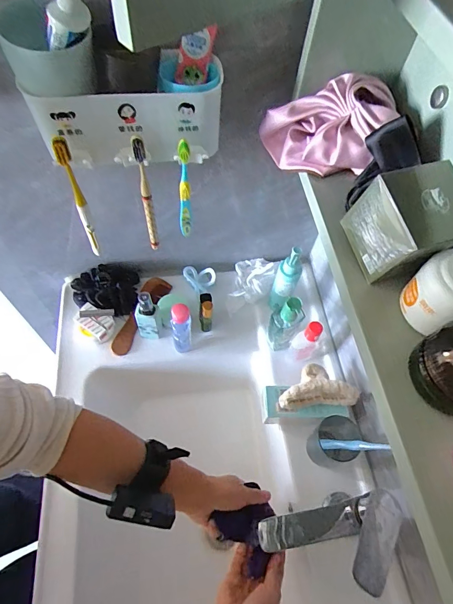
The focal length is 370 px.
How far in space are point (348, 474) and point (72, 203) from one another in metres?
0.582

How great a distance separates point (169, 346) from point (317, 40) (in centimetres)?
48.7

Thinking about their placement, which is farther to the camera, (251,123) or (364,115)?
(251,123)

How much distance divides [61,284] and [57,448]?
0.426 m

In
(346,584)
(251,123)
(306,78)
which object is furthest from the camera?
(346,584)

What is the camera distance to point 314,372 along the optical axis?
56.4cm

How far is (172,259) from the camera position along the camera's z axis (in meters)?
0.699

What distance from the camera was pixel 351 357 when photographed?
603 mm

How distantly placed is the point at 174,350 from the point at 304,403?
24.2 centimetres

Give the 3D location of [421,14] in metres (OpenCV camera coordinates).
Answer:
(0.121, -0.178, 0.227)

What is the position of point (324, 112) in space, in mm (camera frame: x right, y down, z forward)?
(105, -202, 391)

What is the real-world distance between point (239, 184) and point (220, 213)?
0.218ft

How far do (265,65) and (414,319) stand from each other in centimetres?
33.3

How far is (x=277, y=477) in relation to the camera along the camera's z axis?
1.898ft

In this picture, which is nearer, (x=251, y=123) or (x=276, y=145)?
(x=276, y=145)

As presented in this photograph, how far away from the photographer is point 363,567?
0.364 metres

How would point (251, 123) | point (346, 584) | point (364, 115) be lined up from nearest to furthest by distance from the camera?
point (364, 115) < point (251, 123) < point (346, 584)

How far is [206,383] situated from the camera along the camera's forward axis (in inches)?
28.13

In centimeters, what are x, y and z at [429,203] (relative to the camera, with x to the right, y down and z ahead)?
(15.6, -7.6, 28.2)

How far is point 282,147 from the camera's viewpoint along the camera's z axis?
43.0 cm

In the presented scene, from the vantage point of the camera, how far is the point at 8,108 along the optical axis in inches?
16.61

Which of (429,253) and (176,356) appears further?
(176,356)

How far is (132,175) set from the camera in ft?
1.720
